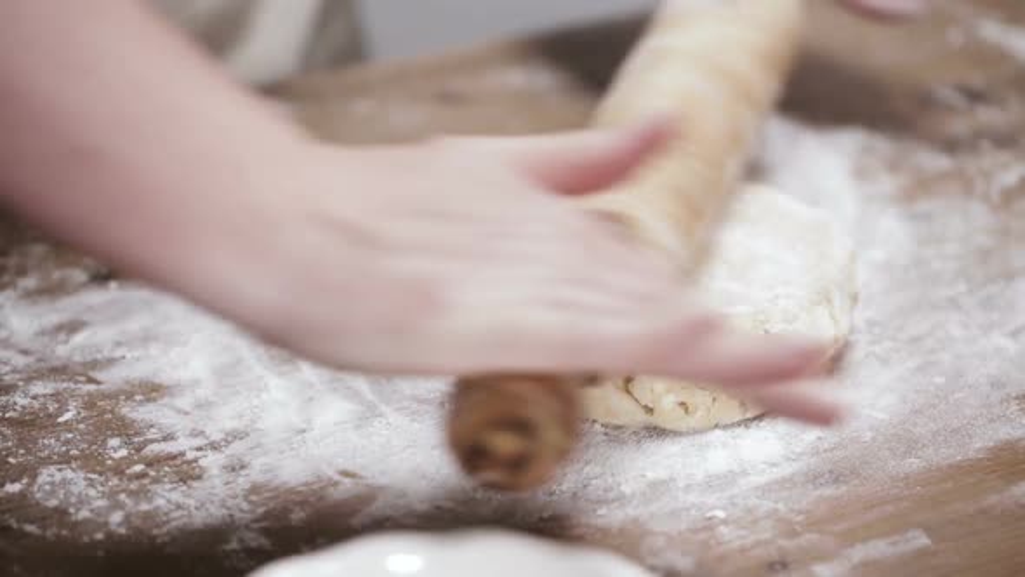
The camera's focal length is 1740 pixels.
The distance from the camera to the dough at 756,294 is 549mm.
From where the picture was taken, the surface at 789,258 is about 570mm away.
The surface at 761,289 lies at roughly 552mm from the camera.
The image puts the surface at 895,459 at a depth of 518mm.
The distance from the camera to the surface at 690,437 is 532mm.
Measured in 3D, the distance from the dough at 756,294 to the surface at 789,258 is 27mm.
